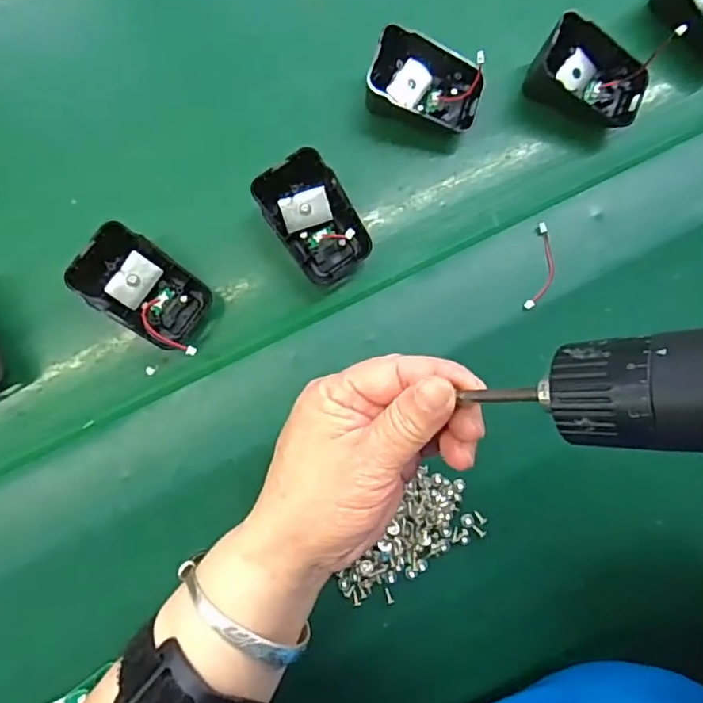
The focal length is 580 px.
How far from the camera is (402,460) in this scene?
0.758ft

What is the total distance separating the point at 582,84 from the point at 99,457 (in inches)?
14.14

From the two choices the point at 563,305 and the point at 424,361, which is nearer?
the point at 424,361

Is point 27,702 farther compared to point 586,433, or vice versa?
point 27,702

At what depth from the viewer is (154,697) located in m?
0.233

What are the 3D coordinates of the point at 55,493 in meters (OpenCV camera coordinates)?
(-0.165, 0.079, 0.328)

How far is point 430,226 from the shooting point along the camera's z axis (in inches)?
13.74

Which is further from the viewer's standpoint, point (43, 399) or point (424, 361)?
point (43, 399)

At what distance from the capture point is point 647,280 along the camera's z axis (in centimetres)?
34.3

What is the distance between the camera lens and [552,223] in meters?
0.344

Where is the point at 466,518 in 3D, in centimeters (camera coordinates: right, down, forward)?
(6.7, 9.6, 33.7)

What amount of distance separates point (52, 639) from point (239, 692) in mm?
140

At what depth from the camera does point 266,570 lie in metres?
0.237

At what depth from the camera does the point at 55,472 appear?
330 mm

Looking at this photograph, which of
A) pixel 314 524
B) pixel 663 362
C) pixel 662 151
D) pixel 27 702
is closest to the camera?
pixel 663 362

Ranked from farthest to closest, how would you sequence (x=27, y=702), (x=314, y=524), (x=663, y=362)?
1. (x=27, y=702)
2. (x=314, y=524)
3. (x=663, y=362)

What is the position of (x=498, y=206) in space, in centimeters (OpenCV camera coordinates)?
(9.1, -8.9, 34.9)

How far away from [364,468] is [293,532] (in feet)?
0.126

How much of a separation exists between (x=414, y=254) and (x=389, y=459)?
0.158 meters

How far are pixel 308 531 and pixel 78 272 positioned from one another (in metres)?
0.184

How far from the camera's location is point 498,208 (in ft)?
1.146

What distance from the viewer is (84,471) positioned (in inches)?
12.96

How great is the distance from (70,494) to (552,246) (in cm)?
31.2
